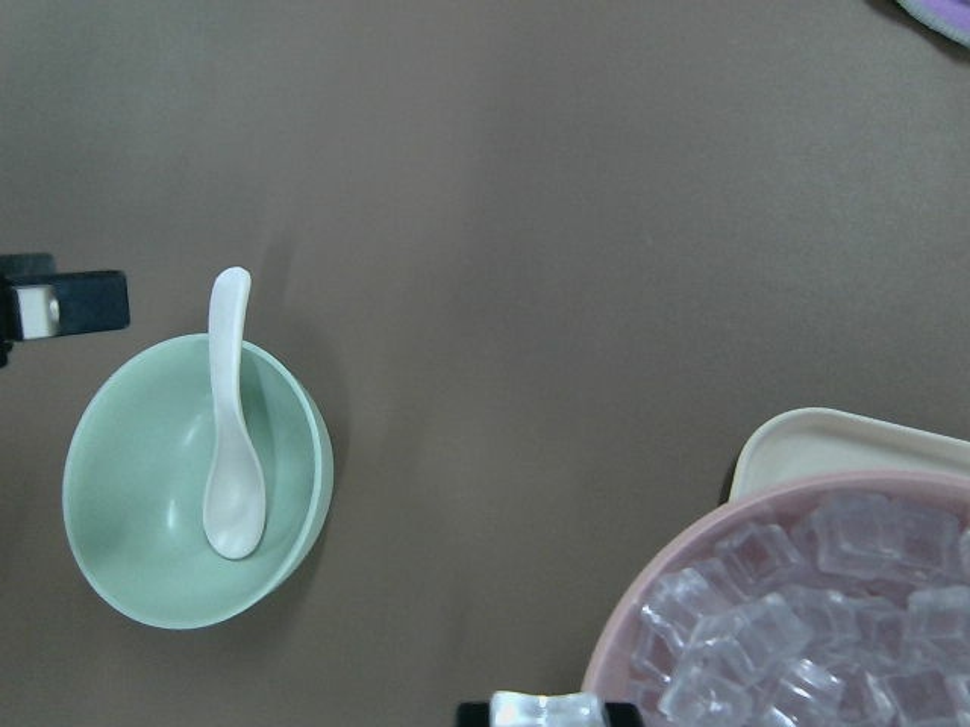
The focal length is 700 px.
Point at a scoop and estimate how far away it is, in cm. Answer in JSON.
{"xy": [234, 506], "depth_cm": 37.3}
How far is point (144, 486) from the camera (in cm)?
36.5
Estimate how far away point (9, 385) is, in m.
0.43
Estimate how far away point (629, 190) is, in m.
0.37
